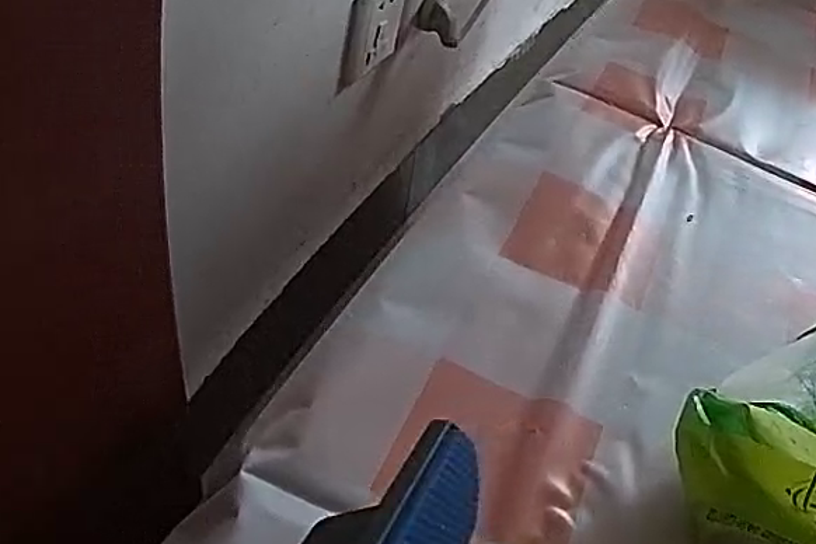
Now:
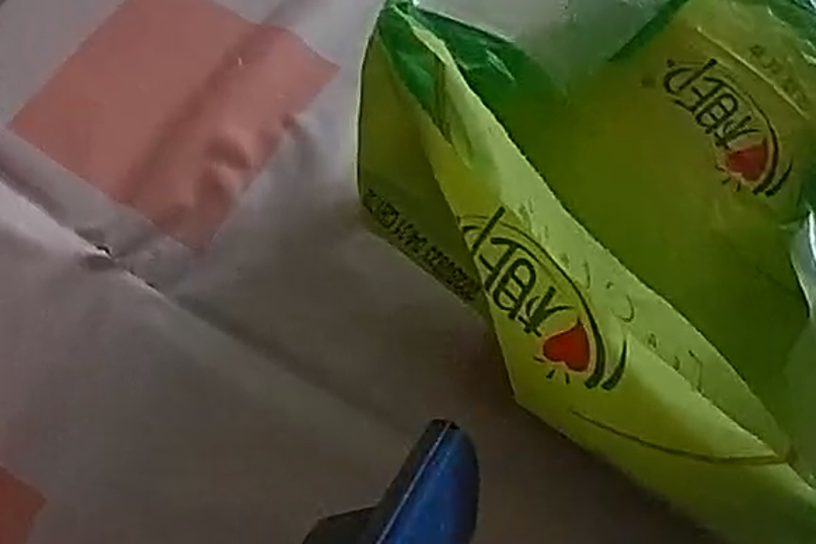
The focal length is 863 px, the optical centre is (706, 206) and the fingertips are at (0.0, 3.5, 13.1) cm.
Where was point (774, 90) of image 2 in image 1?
out of view
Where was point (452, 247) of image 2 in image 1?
[771, 520]
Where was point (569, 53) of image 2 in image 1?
[811, 404]
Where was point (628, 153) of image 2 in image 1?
out of view
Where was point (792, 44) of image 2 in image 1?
out of view
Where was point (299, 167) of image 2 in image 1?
[603, 499]
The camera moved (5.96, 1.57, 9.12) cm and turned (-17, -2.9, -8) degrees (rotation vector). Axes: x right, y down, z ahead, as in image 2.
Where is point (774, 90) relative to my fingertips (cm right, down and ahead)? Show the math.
Match in image 1: out of view, so can't triangulate
Depth ≈ 15.7 cm
Right of the camera = (x - centre x) × depth / focal length = (774 - 706) × 15.7 / 863 = 1.2 cm
Down from the camera = (y - centre y) × depth / focal length = (90 - 206) × 15.7 / 863 = -2.1 cm
Offset = (right, down, depth) - fingertips = (1.2, -2.1, 15.7) - (0.0, 3.5, 13.1) = (1.2, -5.6, 2.6) cm
Between the fingers? no
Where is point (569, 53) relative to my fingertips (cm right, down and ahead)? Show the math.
Match in image 1: (811, 404)
Lens distortion: small
Corrected for the turn = (811, 404) rotated by (17, 2.9, 8) degrees = (842, 161)
Shift in x = 842 - 569 = 273 px
Pixels from centre = 842 - 706 = 136 px
Depth = (focal length × move right - pixels from centre × move ahead) / shift = (863 × 5.96 - 136 × 9.12) / 273 = (5143.48 - 1240.32) / 273 = 3903.16 / 273 = 14.3 cm
Right of the camera = (x - centre x) × depth / focal length = (569 - 706) × 14.3 / 863 = -2.3 cm
Down from the camera = (y - centre y) × depth / focal length = (53 - 206) × 14.3 / 863 = -2.5 cm
Offset = (right, down, depth) - fingertips = (-2.3, -2.5, 14.3) - (0.0, 3.5, 13.1) = (-2.3, -6.0, 1.2) cm
Between the fingers? no
